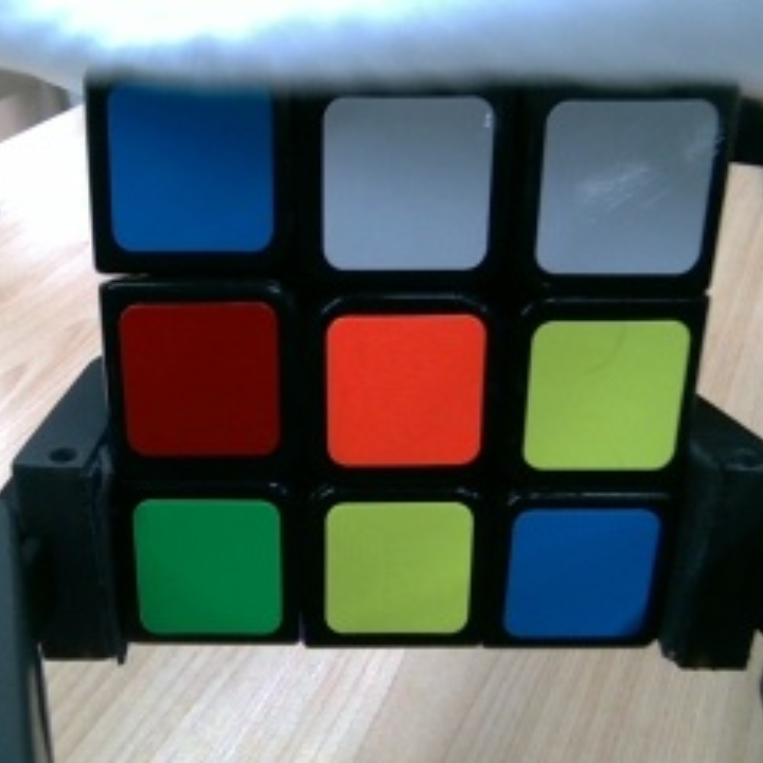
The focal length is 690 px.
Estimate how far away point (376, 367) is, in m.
0.072
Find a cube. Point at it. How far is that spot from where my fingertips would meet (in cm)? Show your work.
Where the fingertips would meet: at (356, 393), depth ≈ 11.2 cm
Cube: at (386, 389), depth ≈ 7.3 cm
Ahead = object depth − fingertip depth = 7.3 − 11.2 = -3.9 cm
Right of the fingertips ≈ 0.0 cm
Down from the fingertips ≈ -0.1 cm
Distance = √(ahead² + right² + down²) = √((-3.9)² + 0.0² + (-0.1)²) = 3.9 cm
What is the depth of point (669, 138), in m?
0.066
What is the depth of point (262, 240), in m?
0.070
